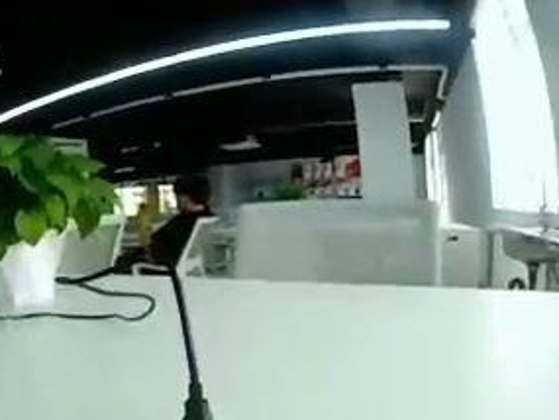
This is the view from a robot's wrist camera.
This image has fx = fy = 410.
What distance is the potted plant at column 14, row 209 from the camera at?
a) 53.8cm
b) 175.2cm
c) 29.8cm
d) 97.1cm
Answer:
a
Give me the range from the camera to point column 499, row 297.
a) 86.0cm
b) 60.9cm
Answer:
b
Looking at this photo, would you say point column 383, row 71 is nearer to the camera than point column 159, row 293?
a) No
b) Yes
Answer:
a
